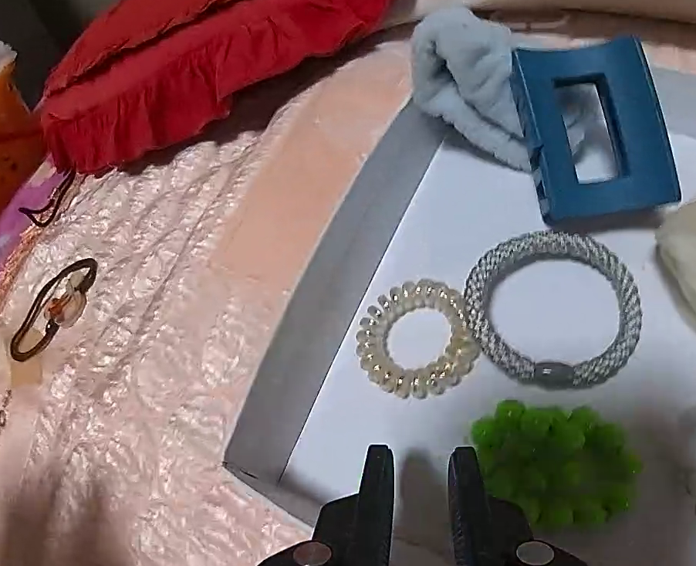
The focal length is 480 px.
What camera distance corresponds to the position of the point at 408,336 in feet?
0.519

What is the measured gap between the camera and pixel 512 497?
0.111 metres

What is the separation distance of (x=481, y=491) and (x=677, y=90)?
0.178 metres

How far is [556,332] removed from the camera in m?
0.140

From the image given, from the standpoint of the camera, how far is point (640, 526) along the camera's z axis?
3.84 inches

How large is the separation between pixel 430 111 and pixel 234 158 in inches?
4.80

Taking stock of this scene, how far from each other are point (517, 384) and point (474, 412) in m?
0.016

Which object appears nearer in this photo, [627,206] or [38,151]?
[627,206]

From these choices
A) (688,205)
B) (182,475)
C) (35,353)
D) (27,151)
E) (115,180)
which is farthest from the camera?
(27,151)

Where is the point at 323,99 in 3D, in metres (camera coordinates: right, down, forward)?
(-0.015, -0.098, 0.243)

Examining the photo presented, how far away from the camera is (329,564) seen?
0.223 feet

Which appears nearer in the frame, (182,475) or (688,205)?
(688,205)

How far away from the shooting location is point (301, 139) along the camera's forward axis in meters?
0.231

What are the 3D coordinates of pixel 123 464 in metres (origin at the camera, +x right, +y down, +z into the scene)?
(-0.094, 0.070, 0.169)

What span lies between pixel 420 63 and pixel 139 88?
0.602ft

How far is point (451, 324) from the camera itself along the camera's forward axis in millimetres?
154

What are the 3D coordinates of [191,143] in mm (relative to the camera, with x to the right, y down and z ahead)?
(-103, -92, 290)

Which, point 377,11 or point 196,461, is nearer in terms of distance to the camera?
point 196,461

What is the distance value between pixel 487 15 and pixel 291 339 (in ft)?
0.824

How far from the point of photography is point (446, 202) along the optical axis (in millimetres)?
187

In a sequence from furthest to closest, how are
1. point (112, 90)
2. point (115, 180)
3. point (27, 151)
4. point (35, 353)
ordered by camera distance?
point (27, 151), point (115, 180), point (112, 90), point (35, 353)

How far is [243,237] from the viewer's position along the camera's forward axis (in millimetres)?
209

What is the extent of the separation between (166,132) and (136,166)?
4.7 centimetres
